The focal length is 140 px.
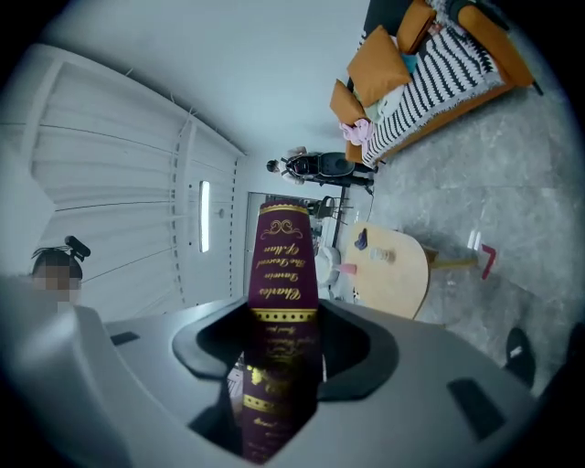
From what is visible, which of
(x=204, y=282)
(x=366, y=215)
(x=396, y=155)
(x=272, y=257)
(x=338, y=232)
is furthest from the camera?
(x=338, y=232)

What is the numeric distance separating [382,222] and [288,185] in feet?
8.17

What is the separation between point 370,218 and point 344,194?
1495 millimetres

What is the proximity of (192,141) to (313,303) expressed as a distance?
255.5 centimetres

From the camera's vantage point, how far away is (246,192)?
3.60 meters

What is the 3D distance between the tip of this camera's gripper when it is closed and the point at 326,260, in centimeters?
325.6

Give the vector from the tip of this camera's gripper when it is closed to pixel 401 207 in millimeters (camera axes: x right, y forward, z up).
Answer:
(1112, 991, 326)

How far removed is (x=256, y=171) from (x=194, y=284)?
3.07m

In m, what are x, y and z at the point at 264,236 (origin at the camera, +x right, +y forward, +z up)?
(-0.016, 0.097, 0.000)

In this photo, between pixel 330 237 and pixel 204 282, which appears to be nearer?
pixel 204 282

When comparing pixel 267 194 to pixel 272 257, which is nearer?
pixel 272 257

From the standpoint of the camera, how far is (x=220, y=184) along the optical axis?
290.2 centimetres

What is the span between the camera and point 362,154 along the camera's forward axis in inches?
49.62

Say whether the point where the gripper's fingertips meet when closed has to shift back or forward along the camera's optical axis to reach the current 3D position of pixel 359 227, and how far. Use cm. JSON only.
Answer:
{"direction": "forward", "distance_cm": 97.3}

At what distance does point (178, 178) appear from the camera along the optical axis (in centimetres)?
166.6

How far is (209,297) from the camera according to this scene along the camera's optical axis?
120.87 inches

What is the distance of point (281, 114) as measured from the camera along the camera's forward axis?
1604mm

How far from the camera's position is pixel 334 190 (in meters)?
3.23

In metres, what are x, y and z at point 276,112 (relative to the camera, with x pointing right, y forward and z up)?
(-0.150, 1.565, 1.741)

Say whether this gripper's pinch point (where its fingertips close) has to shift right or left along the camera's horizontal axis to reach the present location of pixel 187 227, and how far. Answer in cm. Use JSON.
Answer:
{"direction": "left", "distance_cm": 172.5}

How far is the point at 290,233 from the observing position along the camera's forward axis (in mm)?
96

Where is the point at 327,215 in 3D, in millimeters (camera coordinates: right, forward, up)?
(869, 2880, 451)

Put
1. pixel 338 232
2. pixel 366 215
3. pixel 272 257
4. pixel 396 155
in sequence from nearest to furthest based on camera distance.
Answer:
pixel 272 257, pixel 396 155, pixel 366 215, pixel 338 232

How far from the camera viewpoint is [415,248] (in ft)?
1.44

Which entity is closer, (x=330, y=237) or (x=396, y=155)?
(x=396, y=155)

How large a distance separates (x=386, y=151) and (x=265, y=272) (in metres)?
1.44

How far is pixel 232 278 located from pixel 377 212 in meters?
4.36
